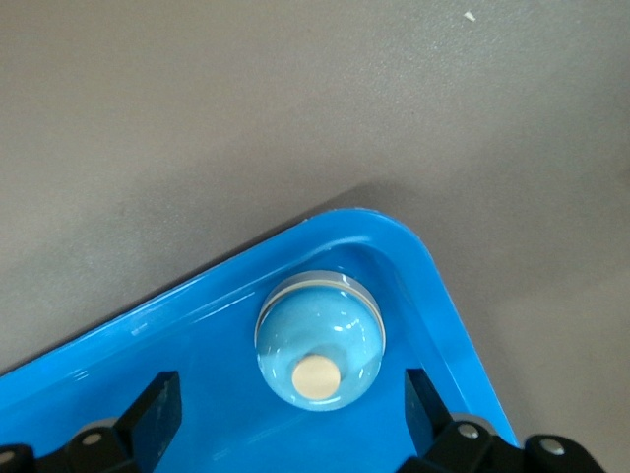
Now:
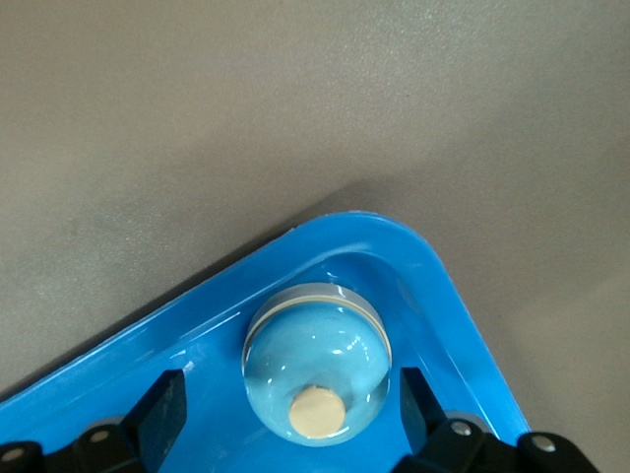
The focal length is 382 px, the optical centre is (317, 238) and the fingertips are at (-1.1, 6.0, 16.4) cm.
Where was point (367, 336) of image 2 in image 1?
[365, 319]
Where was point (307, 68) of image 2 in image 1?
[328, 85]
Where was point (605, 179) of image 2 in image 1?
[587, 196]
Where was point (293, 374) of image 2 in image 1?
[298, 344]
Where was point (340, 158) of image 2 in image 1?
[351, 163]
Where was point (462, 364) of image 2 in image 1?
[445, 348]
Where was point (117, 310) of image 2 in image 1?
[151, 282]
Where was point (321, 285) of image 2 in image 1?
[328, 272]
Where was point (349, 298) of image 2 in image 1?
[351, 285]
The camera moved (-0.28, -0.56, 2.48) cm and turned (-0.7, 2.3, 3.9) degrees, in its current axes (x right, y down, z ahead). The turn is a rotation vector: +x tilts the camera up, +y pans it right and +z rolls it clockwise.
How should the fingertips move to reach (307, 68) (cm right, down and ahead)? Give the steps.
Same point in image 1: (328, 85)
Lens distortion: small
Corrected for the turn = (328, 85) rotated by (0.7, -2.3, -3.9) degrees = (302, 80)
Shift in y = 80 - 68 = 12 px
Pixels from centre = 80 - 238 = -158 px
Depth = (focal length * move down - pixels from centre * move ahead) / shift = (382 * (-0.56) - (-158) * 2.48) / 12 = (-213.92 - (-391.84)) / 12 = 177.92 / 12 = 14.8 cm
Right of the camera = (x - centre x) * depth / focal length = (307 - 317) * 14.8 / 382 = -0.4 cm
Down from the camera = (y - centre y) * depth / focal length = (68 - 238) * 14.8 / 382 = -6.6 cm
From the fingertips = (right, down, depth) - fingertips = (-0.4, -6.6, 14.8) - (-1.1, 6.0, 16.4) = (0.7, -12.6, -1.6) cm
Between the fingers? no
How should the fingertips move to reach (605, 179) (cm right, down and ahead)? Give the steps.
Same point in image 1: (587, 196)
Lens distortion: small
Corrected for the turn = (587, 196) rotated by (0.7, -2.3, -3.9) degrees = (562, 175)
Shift in x = 562 - 605 = -43 px
Pixels from centre = 562 - 317 = 245 px
Depth = (focal length * move right - pixels from centre * move ahead) / shift = (382 * (-0.28) - 245 * 2.48) / (-43) = (-106.96 - 607.6) / (-43) = -714.56 / (-43) = 16.6 cm
Right of the camera ~ 12.7 cm
Down from the camera ~ -2.6 cm
From the fingertips = (right, down, depth) - fingertips = (12.7, -2.6, 16.6) - (-1.1, 6.0, 16.4) = (13.8, -8.6, 0.2) cm
Between the fingers? no
